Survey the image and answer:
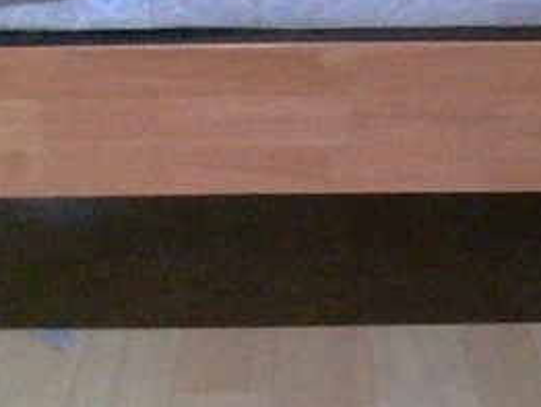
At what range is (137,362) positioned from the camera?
1076 mm

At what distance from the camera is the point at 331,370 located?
1.04 m

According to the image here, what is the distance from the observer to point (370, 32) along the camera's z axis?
0.89 meters

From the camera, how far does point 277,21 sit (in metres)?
0.90
